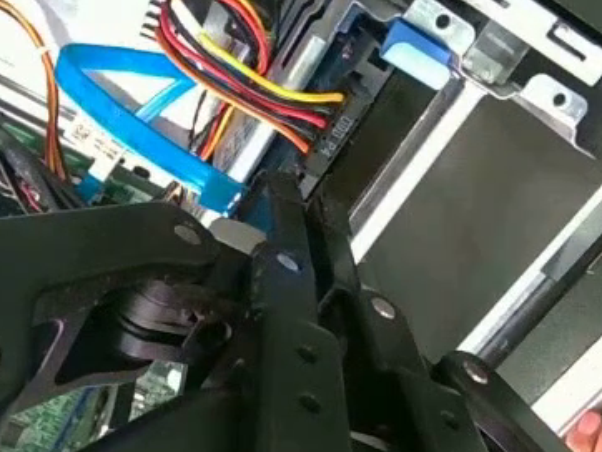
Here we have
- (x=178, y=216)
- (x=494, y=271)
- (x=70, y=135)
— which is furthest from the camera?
(x=70, y=135)

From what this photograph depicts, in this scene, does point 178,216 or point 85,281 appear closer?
point 85,281

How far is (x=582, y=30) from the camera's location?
5.87 inches

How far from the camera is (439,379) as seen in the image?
0.12 meters

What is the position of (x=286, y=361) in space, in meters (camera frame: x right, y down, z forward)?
(-0.002, 0.018, 0.086)

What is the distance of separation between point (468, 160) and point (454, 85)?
0.386 ft

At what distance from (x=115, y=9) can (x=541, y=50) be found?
0.688ft

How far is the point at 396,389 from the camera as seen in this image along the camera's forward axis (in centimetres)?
9.8

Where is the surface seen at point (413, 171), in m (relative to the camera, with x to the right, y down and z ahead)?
(0.029, -0.014, 0.176)

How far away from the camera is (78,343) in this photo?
3.97 inches

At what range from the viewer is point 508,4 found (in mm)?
145

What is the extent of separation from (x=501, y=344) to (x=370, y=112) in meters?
0.07

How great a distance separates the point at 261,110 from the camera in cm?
16.6

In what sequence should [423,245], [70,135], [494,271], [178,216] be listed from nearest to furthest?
[178,216]
[494,271]
[70,135]
[423,245]

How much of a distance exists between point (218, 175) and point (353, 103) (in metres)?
0.04

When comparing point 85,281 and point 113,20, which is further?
point 113,20

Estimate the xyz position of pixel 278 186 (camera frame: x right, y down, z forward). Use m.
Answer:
(-0.005, -0.009, 0.148)

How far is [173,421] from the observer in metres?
0.08

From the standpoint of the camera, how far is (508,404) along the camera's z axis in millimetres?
114

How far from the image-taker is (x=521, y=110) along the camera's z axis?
0.26 m

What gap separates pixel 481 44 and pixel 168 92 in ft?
0.43

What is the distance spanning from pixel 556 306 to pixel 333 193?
65 millimetres
